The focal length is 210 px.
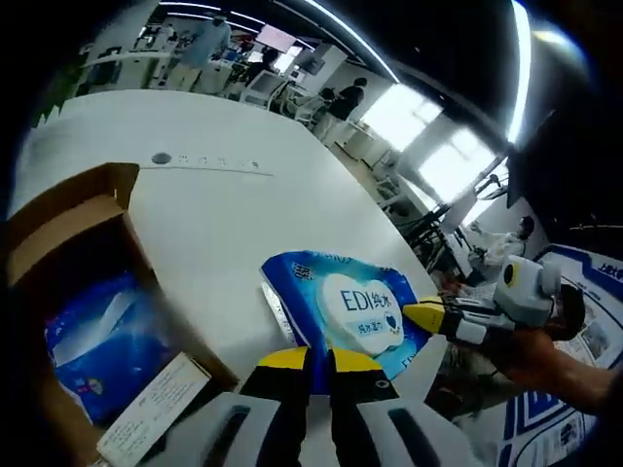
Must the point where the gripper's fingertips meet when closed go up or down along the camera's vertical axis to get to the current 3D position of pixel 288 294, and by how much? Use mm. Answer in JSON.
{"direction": "up", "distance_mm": 26}

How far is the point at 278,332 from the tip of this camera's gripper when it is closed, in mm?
123

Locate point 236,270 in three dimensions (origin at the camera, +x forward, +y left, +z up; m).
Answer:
(0.245, 0.108, -0.023)

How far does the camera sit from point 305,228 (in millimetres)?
385

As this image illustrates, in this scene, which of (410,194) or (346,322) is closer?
(346,322)

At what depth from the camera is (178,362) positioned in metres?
0.097

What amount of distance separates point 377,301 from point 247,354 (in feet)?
0.474

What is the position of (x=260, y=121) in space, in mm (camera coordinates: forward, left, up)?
(643, 232, 504)

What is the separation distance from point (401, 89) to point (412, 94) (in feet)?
0.964

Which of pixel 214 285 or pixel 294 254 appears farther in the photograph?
pixel 214 285

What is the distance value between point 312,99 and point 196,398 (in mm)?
3020

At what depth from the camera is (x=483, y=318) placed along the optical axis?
0.495 feet

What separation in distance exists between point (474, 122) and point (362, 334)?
483.2 cm

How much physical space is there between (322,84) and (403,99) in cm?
188.8

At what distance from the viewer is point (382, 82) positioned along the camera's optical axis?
3.380 metres

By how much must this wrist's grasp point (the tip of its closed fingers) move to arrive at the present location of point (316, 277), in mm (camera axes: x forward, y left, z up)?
(11, 0, 34)

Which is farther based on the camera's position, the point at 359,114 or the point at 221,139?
the point at 359,114

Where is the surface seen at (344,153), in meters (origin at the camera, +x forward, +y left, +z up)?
(3.818, -0.468, 2.030)

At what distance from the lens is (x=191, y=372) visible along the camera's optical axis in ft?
0.325

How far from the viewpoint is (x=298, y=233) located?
0.362m

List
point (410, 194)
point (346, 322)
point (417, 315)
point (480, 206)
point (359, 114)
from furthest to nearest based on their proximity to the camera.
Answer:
1. point (359, 114)
2. point (480, 206)
3. point (410, 194)
4. point (417, 315)
5. point (346, 322)

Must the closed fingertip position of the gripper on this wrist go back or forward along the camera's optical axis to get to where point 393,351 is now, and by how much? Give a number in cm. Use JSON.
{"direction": "forward", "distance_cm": 2.6}

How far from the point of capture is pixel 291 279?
120mm

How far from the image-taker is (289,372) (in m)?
0.080

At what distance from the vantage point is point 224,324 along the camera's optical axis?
0.641 ft

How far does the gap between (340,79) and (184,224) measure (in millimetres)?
5305

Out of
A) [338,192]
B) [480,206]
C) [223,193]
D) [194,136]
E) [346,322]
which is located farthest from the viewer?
[480,206]
